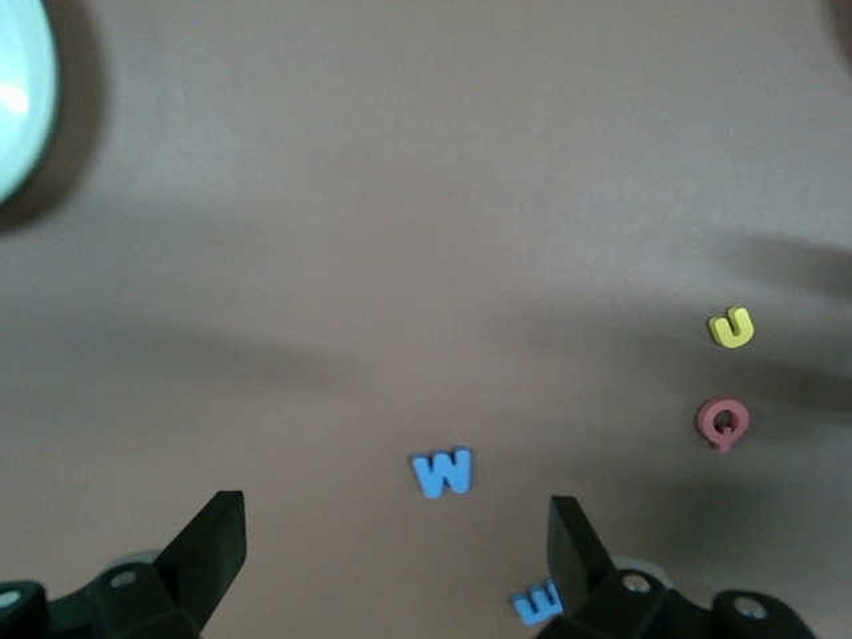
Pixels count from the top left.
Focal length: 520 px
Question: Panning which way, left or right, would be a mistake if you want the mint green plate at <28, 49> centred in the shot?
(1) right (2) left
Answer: 1

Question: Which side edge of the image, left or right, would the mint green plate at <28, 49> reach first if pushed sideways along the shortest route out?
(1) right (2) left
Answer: 2

